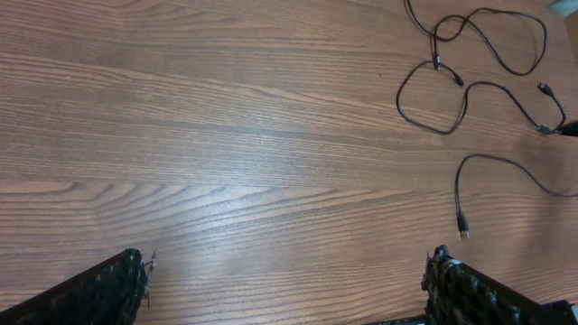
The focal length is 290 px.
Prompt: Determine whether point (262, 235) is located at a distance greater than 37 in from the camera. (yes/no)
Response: no

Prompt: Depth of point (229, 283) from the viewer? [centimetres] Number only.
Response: 39.1

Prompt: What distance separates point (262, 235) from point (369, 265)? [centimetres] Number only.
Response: 18.3

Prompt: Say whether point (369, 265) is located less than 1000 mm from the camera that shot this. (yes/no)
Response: yes

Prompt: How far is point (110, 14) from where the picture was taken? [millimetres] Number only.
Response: 418

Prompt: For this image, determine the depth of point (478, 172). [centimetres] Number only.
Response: 59.1

